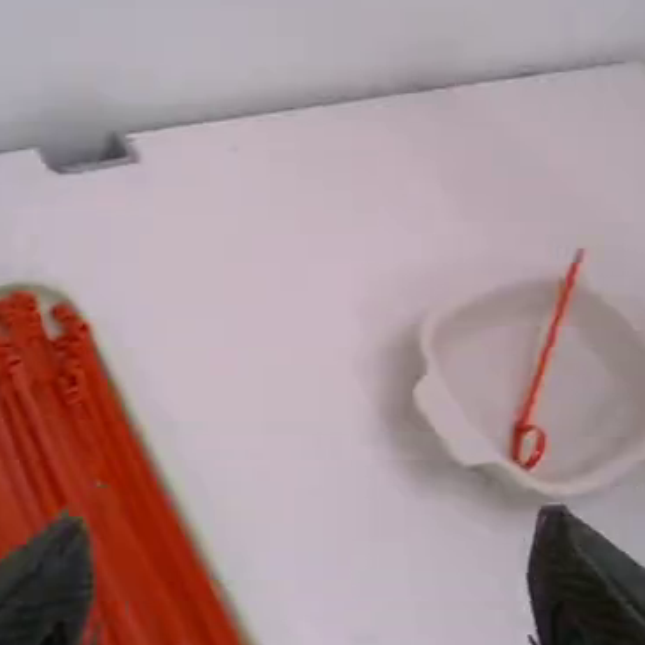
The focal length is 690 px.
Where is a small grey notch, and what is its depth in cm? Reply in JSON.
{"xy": [92, 155], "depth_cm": 53.9}
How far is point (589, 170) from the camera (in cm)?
71.3
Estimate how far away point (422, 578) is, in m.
0.37
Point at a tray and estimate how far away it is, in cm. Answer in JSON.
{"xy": [129, 399], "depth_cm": 38.3}
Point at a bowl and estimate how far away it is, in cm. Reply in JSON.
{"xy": [452, 413], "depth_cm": 39.4}
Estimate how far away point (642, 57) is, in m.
0.97
